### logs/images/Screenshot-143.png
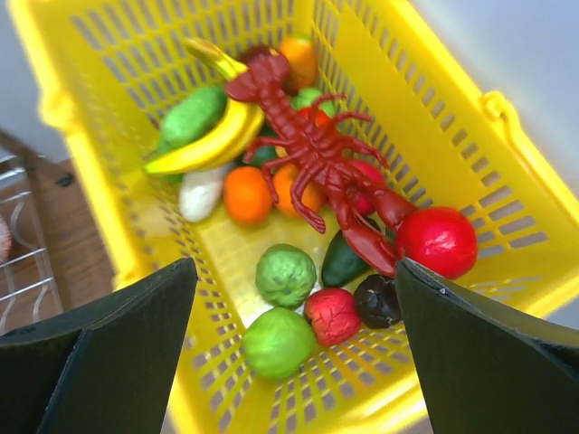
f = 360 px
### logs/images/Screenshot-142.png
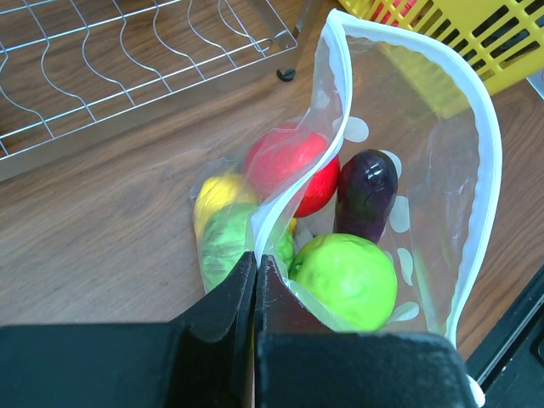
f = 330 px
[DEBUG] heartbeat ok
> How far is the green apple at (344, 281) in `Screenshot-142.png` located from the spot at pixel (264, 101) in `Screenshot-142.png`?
approximately 26.7 centimeters
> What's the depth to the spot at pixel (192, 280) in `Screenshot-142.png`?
approximately 33.5 centimeters
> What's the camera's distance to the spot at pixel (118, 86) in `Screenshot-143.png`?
approximately 41.7 centimeters
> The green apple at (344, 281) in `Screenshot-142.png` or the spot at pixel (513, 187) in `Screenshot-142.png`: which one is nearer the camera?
the green apple at (344, 281) in `Screenshot-142.png`
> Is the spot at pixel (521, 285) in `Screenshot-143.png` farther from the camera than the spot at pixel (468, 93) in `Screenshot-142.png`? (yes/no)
yes
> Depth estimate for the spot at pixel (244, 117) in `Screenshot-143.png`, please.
approximately 39.9 centimeters
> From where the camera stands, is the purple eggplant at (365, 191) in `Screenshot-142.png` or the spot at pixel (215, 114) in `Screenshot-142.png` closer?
the purple eggplant at (365, 191) in `Screenshot-142.png`
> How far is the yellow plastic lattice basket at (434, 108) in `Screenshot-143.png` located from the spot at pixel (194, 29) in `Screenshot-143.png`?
approximately 28.3 centimeters
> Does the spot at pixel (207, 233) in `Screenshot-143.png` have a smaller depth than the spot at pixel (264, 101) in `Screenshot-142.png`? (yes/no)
no
